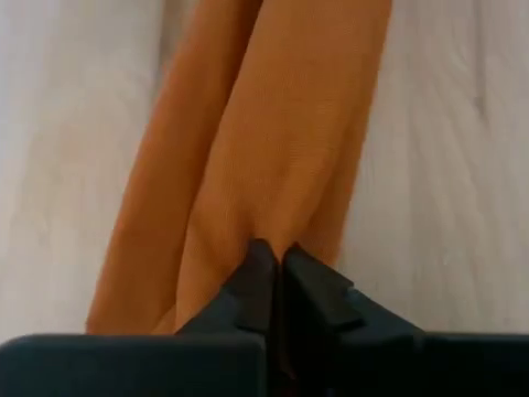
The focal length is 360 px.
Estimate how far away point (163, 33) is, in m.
0.143
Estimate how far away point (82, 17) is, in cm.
15.0
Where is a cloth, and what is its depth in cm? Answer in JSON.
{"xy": [245, 170], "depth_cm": 11.5}
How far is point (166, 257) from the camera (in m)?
0.121
